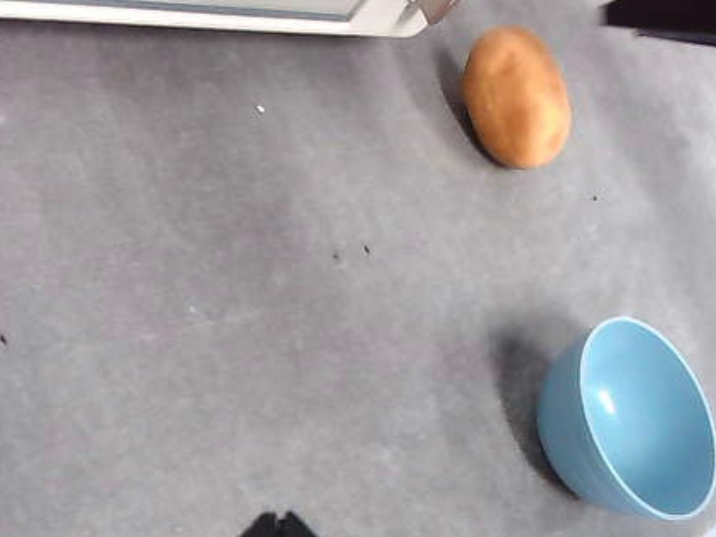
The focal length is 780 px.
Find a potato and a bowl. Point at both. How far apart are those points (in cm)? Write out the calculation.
Potato: at (514, 88), depth ≈ 50.6 cm
Bowl: at (629, 440), depth ≈ 50.1 cm
Difference across the image ≈ 23.9 cm
Depth difference = 50.6 - 50.1 = 0.5 cm
Total distance = sqrt(difference across the image^2 + depth difference^2) = sqrt(23.9^2 + 0.5^2) = 23.9 cm
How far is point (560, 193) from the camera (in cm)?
57.5
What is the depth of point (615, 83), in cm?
67.2
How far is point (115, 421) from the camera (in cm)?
33.4
